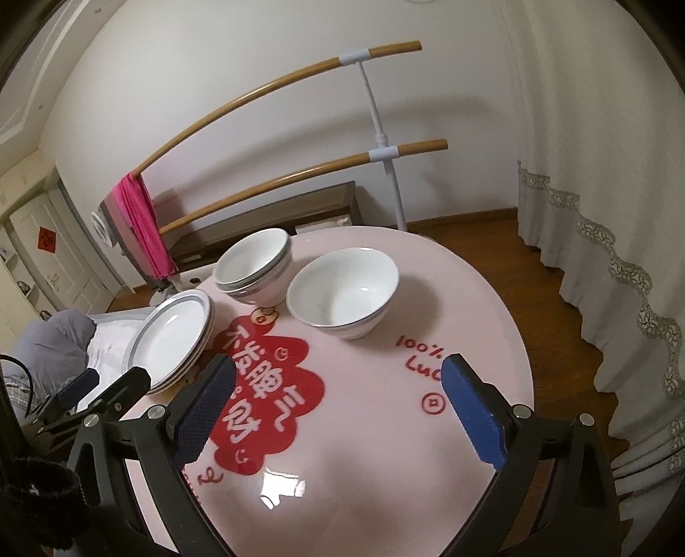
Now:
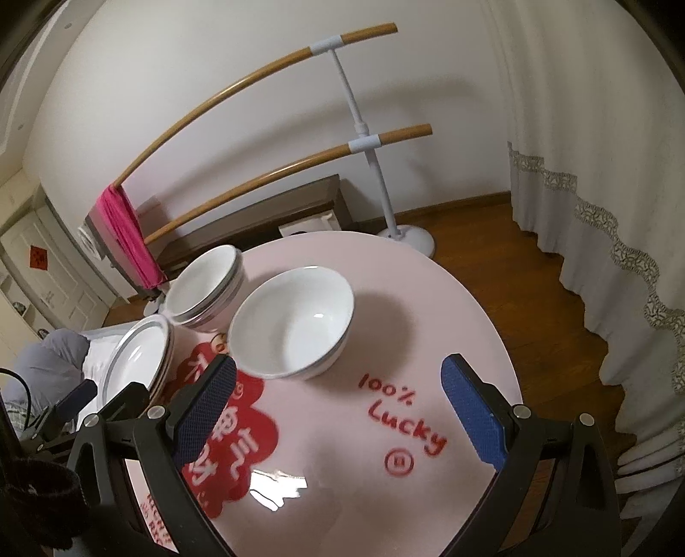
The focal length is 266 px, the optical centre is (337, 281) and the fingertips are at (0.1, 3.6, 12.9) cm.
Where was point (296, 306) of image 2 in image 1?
[343, 281]
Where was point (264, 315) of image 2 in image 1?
[316, 286]
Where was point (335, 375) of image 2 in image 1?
[373, 338]
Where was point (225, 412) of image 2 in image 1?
[268, 374]
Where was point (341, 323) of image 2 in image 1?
[384, 294]
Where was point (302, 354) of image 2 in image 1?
[347, 319]
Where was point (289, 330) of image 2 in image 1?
[336, 300]
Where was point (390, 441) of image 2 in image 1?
[425, 387]
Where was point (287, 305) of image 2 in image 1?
[335, 279]
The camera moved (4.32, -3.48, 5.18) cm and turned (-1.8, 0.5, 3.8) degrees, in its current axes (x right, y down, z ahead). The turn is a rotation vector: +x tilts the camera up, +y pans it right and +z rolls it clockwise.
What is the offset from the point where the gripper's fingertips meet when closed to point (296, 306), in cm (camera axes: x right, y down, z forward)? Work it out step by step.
Same point in image 1: (343, 281)
Lens distortion: small
Without the rotation = (343, 281) rotated by (1.8, -0.5, -3.8) degrees = (340, 272)
Parallax in x = 340 - 296 = 44 px
Pixels from centre = 340 - 337 = 3 px
Depth = (focal length * move right - pixels from centre * move ahead) / parallax = (266 * 4.32 - 3 * 5.18) / 44 = (1149.12 - 15.54) / 44 = 1133.58 / 44 = 25.8 cm
Right of the camera = (x - centre x) * depth / focal length = (296 - 337) * 25.8 / 266 = -4.0 cm
Down from the camera = (y - centre y) * depth / focal length = (306 - 281) * 25.8 / 266 = 2.4 cm
Offset = (right, down, depth) - fingertips = (-4.0, 2.4, 25.8) - (0.1, 3.6, 12.9) = (-4.1, -1.2, 12.9) cm
Between the fingers? no
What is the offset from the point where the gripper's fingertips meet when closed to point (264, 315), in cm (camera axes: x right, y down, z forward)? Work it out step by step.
Same point in image 1: (316, 286)
Lens distortion: small
Without the rotation = (316, 286) rotated by (1.8, -0.5, -3.8) degrees = (314, 279)
Parallax in x = 314 - 264 = 50 px
Pixels from centre = 314 - 337 = -23 px
Depth = (focal length * move right - pixels from centre * move ahead) / parallax = (266 * 4.32 - (-23) * 5.18) / 50 = (1149.12 - (-119.14)) / 50 = 1268.26 / 50 = 25.4 cm
Right of the camera ≈ -7.1 cm
Down from the camera ≈ 3.4 cm
Offset = (right, down, depth) - fingertips = (-7.1, 3.4, 25.4) - (0.1, 3.6, 12.9) = (-7.2, -0.2, 12.5) cm
Between the fingers? no
